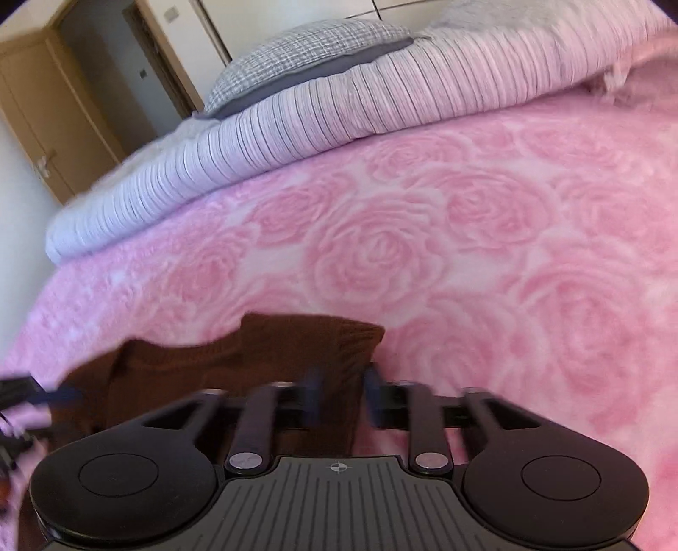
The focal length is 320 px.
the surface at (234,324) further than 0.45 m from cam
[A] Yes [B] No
[B]
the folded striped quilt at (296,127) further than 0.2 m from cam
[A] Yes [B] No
[A]
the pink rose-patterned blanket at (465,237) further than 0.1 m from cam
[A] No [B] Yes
[B]
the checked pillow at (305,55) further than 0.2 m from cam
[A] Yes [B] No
[A]
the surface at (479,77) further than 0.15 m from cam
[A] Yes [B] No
[A]
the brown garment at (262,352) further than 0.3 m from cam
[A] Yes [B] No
[B]
